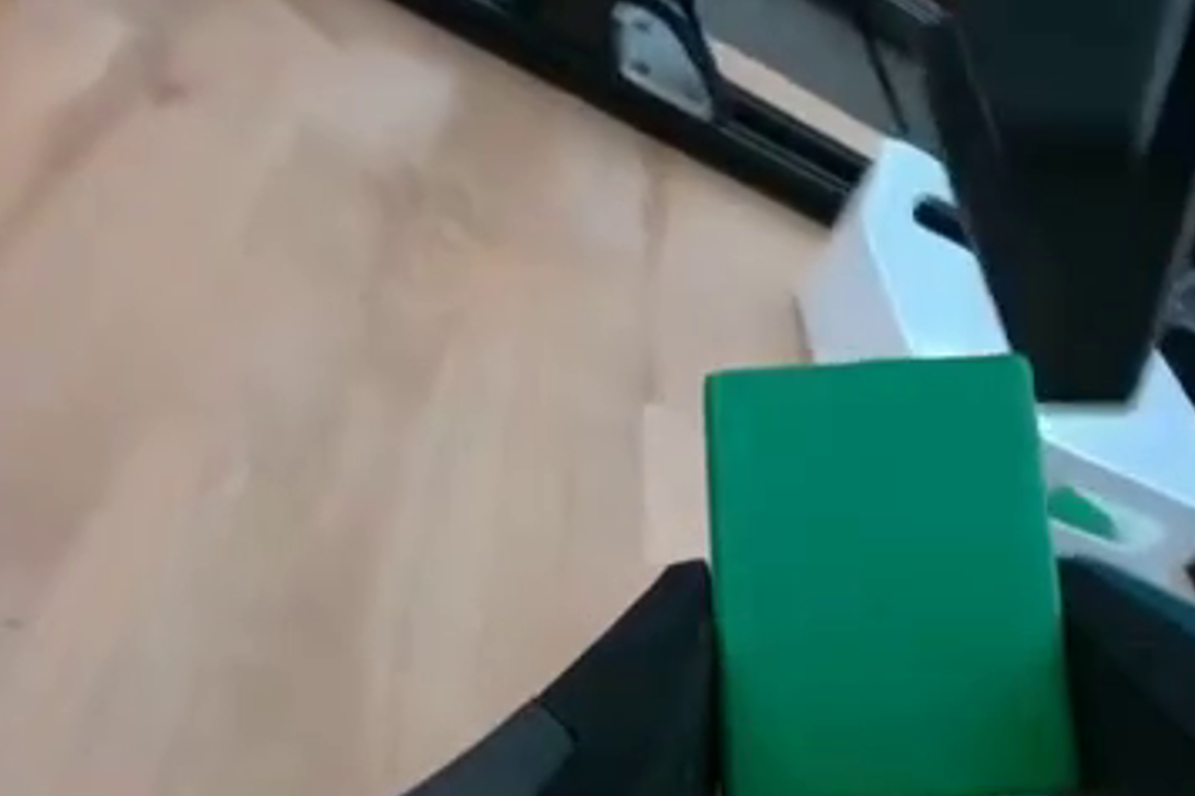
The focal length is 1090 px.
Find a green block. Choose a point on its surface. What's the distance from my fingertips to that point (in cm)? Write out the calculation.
Where the fingertips would meet: at (859, 604), depth: about 10.9 cm
Green block: at (891, 623), depth: about 9.0 cm
Forward = object depth - fingertip depth = 9.0 - 10.9 = -1.9 cm
Right of the fingertips: about 0.1 cm
Down from the fingertips: about -0.2 cm
Distance = sqrt(forward^2 + right^2 + down^2) = sqrt((-1.9)^2 + 0.1^2 + (-0.2)^2) = 1.9 cm
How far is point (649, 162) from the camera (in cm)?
50.7
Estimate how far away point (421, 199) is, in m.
0.386
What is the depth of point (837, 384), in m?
0.095
